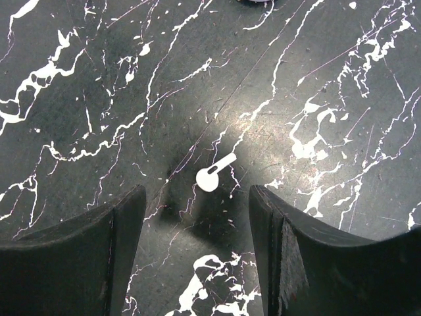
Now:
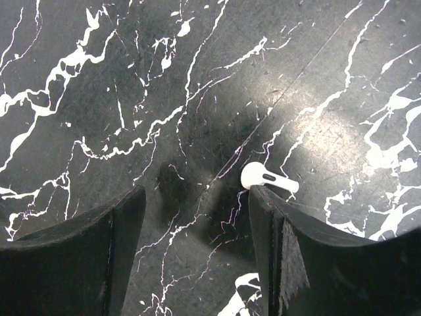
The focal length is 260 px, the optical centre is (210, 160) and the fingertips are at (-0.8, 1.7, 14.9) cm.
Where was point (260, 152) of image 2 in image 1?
[209, 149]
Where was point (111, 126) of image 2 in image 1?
[79, 130]
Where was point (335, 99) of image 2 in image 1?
[265, 106]
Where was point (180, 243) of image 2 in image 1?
[144, 234]
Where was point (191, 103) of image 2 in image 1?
[152, 110]
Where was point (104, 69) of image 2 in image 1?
[73, 81]
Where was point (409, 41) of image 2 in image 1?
[314, 63]
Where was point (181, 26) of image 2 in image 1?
[142, 47]
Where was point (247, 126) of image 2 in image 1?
[198, 128]
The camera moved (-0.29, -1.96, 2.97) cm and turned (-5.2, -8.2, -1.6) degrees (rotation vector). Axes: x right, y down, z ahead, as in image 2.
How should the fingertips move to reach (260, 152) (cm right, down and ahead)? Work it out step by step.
Same point in image 1: (209, 149)
Lens distortion: small
Without the rotation = (209, 149) rotated by (5.2, 8.2, 1.6) degrees = (247, 125)
Parallax in y = 125 - 152 = -27 px
Pixels from centre = 125 - 160 = -35 px
Depth = (focal length · move down - pixels from centre · move ahead) / parallax = (260 · (-1.96) - (-35) · 2.97) / (-27) = (-509.6 - (-103.95)) / (-27) = -405.65 / (-27) = 15.0 cm
Right of the camera = (x - centre x) · depth / focal length = (260 - 210) · 15.0 / 260 = 2.9 cm
Down from the camera = (y - centre y) · depth / focal length = (152 - 160) · 15.0 / 260 = -0.5 cm
From the fingertips = (right, down, depth) - fingertips = (2.9, -0.5, 15.0) - (-0.8, 1.7, 14.9) = (3.7, -2.2, 0.1) cm
Between the fingers? no
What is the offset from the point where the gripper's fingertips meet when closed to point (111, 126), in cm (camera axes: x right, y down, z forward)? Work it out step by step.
Same point in image 1: (79, 130)
Lens distortion: small
Without the rotation = (79, 130) rotated by (5.2, 8.2, 1.6) degrees = (122, 105)
Parallax in y = 105 - 126 = -21 px
Pixels from centre = 105 - 160 = -55 px
Depth = (focal length · move down - pixels from centre · move ahead) / parallax = (260 · (-1.96) - (-55) · 2.97) / (-21) = (-509.6 - (-163.35)) / (-21) = -346.25 / (-21) = 16.5 cm
Right of the camera = (x - centre x) · depth / focal length = (111 - 210) · 16.5 / 260 = -6.3 cm
Down from the camera = (y - centre y) · depth / focal length = (126 - 160) · 16.5 / 260 = -2.2 cm
From the fingertips = (right, down, depth) - fingertips = (-6.3, -2.2, 16.5) - (-0.8, 1.7, 14.9) = (-5.5, -3.9, 1.6) cm
Between the fingers? no
